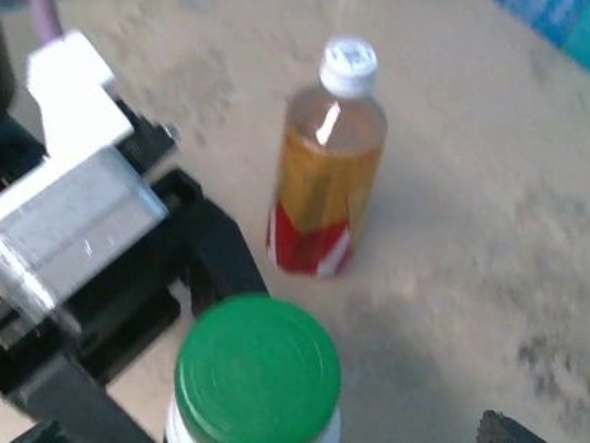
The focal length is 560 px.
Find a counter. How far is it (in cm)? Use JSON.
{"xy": [552, 245], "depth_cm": 48.2}
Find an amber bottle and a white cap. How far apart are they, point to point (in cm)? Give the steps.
Amber bottle: at (325, 189), depth ≈ 36.0 cm
White cap: at (350, 59), depth ≈ 31.4 cm
Offset across the image ≈ 6.8 cm
Depth offset = 36.0 − 31.4 = 4.6 cm
Straight-line distance = √(offset across the image² + depth offset²) = √(6.8² + 4.6²) = 8.2 cm
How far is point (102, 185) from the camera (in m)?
0.13
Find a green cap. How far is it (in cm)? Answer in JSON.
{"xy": [258, 374], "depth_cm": 12.8}
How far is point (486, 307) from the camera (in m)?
0.44
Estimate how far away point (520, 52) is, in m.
0.64
